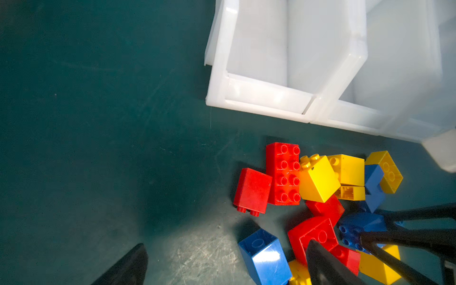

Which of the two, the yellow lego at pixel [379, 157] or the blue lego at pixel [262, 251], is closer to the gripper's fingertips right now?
blue lego
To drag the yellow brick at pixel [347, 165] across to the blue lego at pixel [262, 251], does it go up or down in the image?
down
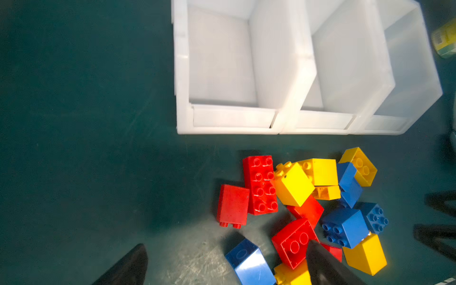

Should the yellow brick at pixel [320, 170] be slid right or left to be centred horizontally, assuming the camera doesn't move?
left
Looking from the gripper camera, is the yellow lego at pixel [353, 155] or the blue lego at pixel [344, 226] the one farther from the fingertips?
yellow lego
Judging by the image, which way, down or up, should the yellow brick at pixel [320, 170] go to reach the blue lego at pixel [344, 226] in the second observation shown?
down
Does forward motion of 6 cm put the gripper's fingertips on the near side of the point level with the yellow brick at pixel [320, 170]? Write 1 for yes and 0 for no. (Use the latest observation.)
1
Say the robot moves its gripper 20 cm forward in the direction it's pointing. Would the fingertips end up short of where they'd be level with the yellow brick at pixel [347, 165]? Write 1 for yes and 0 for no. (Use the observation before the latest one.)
0
